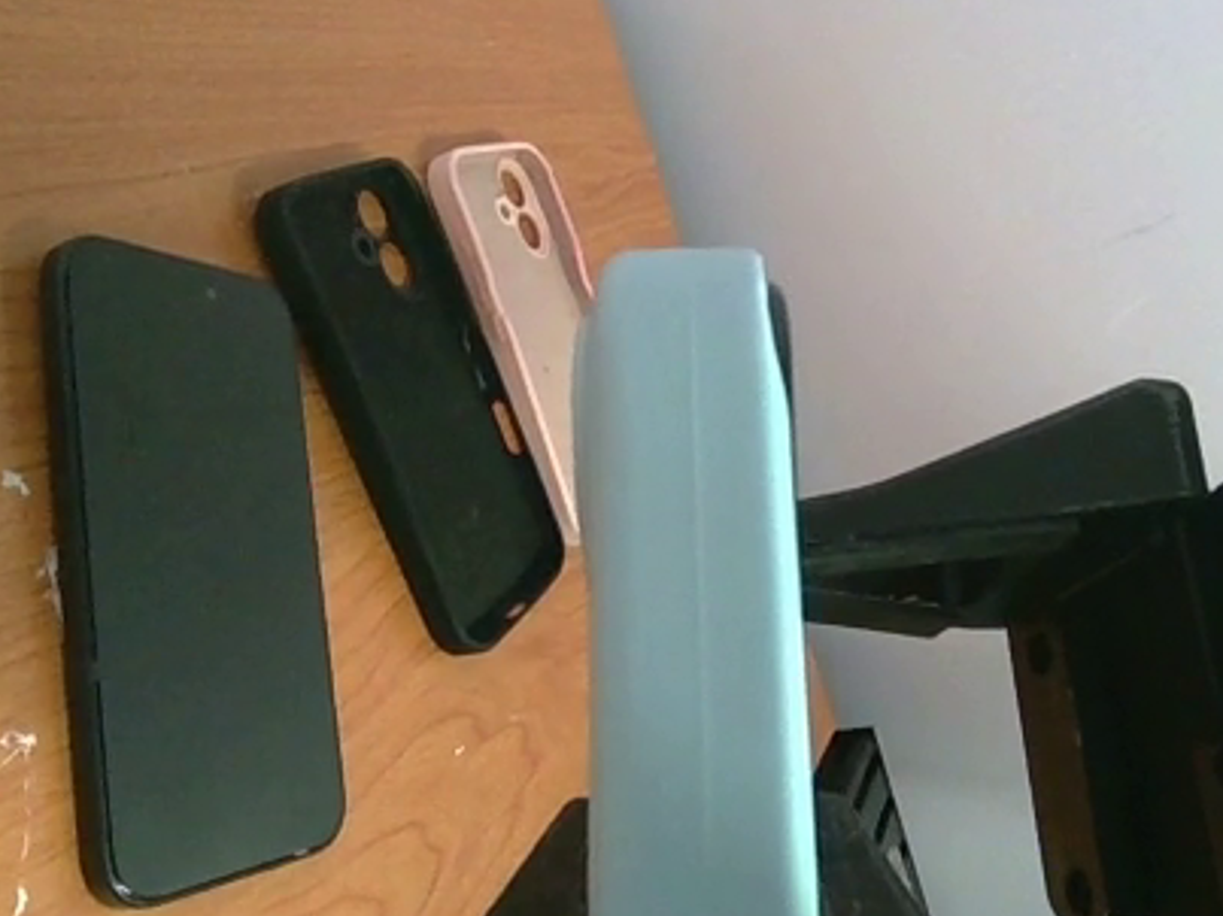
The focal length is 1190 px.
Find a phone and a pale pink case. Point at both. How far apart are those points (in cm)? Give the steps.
Phone: pixel (186, 526), depth ≈ 27.4 cm
Pale pink case: pixel (496, 192), depth ≈ 45.4 cm
Difference in the image plane ≈ 12.2 cm
Depth difference = 45.4 − 27.4 = 18.0 cm
Distance = √(difference in the image plane² + depth difference²) = √(12.2² + 18.0²) = 21.7 cm
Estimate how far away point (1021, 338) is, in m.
0.634
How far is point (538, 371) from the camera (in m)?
0.447
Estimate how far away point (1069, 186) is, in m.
0.609
